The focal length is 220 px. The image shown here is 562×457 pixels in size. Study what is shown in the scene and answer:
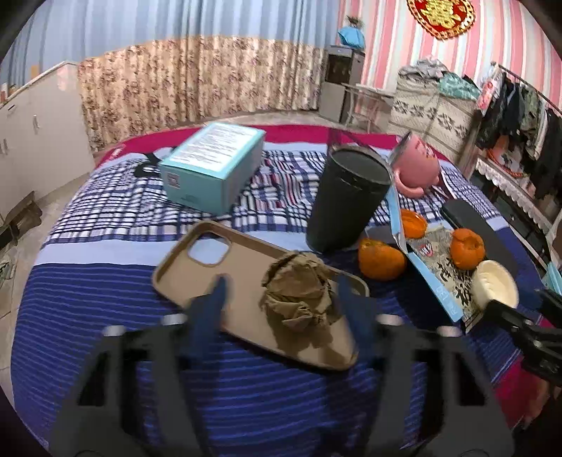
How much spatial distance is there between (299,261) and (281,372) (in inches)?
2.68

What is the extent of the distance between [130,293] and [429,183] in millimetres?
353

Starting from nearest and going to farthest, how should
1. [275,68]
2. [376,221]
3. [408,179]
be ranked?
[376,221]
[408,179]
[275,68]

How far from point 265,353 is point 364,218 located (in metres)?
0.12

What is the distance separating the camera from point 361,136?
35.7 centimetres

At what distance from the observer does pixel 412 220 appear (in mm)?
209

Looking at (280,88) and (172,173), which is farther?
(280,88)

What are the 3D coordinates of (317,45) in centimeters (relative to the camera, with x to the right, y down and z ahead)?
(46.3, -223.7, 201.8)

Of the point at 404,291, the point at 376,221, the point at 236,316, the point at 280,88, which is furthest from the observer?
the point at 280,88

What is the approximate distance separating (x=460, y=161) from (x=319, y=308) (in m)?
2.35

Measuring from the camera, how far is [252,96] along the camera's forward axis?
216.1cm

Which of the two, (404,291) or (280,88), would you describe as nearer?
(404,291)

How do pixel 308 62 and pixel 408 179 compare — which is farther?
pixel 308 62

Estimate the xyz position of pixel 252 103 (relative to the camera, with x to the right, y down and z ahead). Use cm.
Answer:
(-32.6, -138.5, 223.1)

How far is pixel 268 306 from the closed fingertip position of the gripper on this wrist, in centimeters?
2.3

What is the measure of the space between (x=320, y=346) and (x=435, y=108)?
2085mm

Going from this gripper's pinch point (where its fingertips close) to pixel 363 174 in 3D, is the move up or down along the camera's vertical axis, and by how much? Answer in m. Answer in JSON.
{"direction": "up", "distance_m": 0.070}

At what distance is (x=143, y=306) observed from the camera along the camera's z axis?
0.12m

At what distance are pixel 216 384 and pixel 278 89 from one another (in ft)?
9.02

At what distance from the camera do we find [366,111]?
2.22 meters

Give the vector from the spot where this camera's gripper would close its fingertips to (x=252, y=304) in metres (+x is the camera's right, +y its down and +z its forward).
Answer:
(-0.019, 0.019, 0.006)

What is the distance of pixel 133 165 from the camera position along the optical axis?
0.24 meters

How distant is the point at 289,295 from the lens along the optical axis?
4.45 inches

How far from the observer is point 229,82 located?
1890 mm

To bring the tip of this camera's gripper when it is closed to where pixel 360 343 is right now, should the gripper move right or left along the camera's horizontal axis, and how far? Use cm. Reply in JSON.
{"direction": "right", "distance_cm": 2.9}

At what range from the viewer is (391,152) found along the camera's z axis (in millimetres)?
312

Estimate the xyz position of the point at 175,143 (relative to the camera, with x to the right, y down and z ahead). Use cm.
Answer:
(-15.9, -12.0, 28.4)
